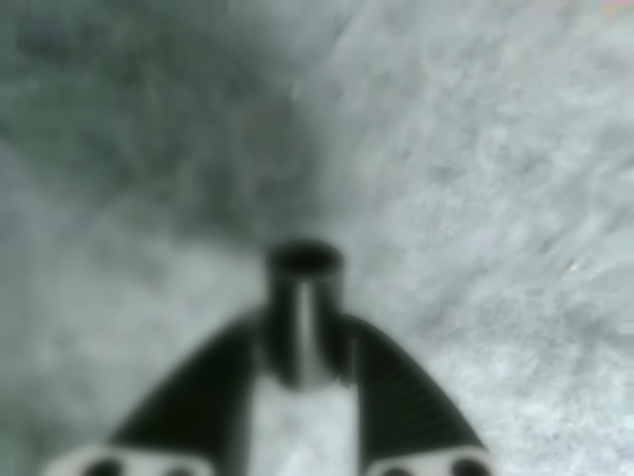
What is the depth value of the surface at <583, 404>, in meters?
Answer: 0.166 metres
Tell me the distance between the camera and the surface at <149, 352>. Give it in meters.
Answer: 0.153 metres
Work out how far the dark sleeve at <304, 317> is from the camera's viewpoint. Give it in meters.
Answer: 0.106 metres
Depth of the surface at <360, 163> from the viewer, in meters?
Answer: 0.148 metres
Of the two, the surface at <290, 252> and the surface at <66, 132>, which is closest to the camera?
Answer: the surface at <290, 252>
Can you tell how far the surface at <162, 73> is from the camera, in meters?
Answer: 0.140 metres
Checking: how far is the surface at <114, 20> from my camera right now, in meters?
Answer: 0.136 metres
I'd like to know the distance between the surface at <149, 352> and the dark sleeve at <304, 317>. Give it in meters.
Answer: 0.076 metres
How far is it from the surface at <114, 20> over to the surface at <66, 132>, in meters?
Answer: 0.037 metres
